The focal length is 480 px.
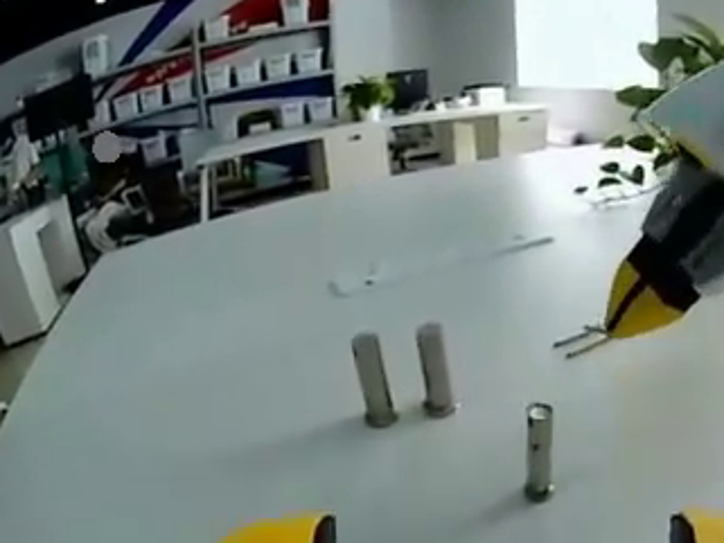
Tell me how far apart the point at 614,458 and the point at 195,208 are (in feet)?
14.35

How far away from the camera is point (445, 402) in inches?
12.60

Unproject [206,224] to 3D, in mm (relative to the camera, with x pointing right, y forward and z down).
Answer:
(-356, 1040, -108)

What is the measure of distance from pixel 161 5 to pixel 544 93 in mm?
4366

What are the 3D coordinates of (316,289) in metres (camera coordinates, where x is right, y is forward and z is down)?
(-0.055, 0.577, 0.021)

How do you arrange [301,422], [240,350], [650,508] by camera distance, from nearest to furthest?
[650,508], [301,422], [240,350]

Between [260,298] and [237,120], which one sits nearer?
[260,298]

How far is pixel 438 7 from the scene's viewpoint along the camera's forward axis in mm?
5367

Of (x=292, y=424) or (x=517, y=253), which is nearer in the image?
(x=292, y=424)

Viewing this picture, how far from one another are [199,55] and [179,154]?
3.570 ft

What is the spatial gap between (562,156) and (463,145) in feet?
8.53

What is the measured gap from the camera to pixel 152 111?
467.1 cm

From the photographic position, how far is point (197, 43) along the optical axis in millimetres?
4606

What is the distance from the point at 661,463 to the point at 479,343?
0.20 meters

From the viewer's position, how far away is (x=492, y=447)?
0.28 meters

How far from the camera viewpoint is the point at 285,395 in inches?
15.09

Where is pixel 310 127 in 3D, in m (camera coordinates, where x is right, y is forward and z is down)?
(-0.490, 3.995, -1.230)

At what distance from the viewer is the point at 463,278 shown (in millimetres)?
534

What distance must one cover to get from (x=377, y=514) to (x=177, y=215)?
4395 millimetres

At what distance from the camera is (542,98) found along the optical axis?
3951 mm

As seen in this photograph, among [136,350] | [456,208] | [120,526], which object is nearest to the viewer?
[120,526]

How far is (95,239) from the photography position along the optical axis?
367.6 centimetres

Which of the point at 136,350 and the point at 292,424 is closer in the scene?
the point at 292,424
